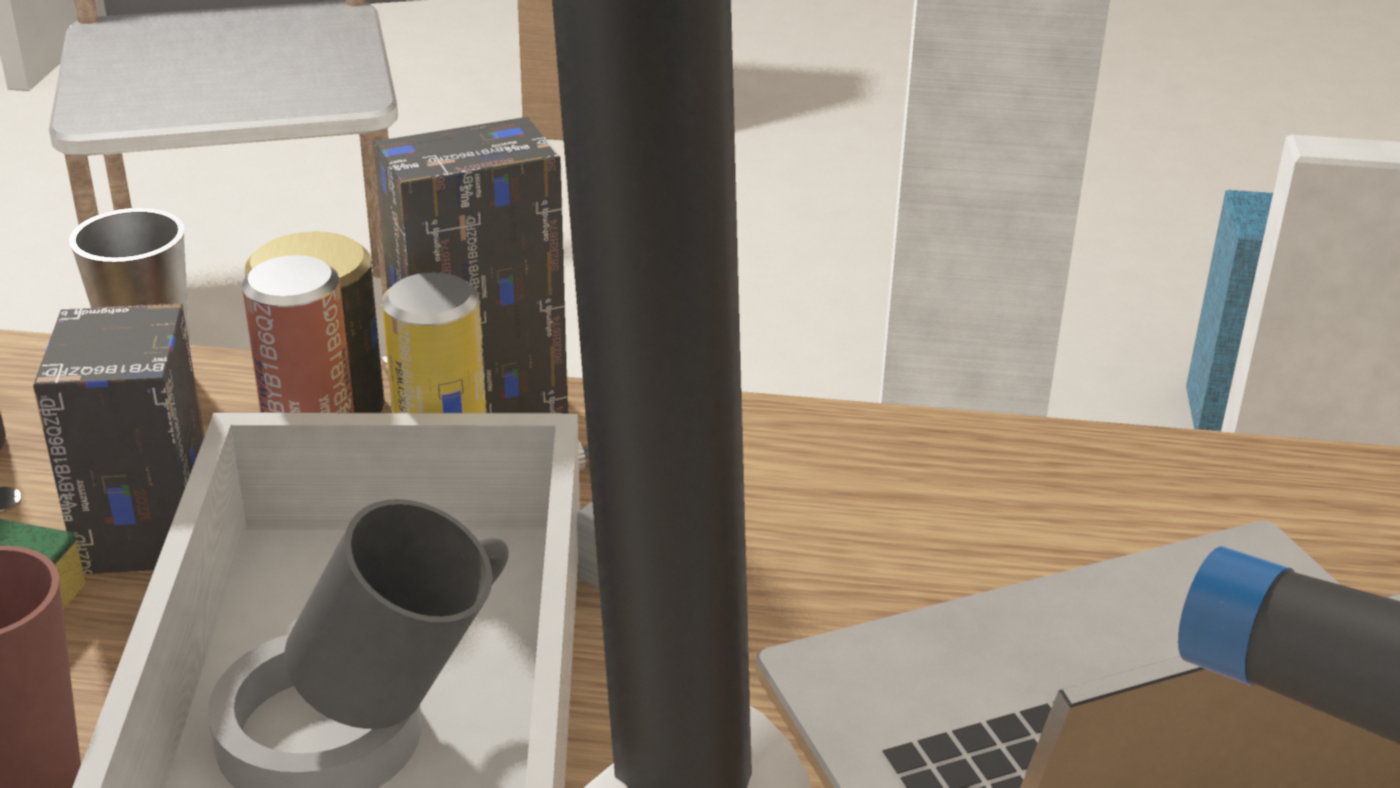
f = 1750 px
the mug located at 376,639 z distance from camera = 78.1 cm
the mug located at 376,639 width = 6.9 cm
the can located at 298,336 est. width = 5.2 cm
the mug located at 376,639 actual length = 10.8 cm
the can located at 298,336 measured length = 8.8 cm
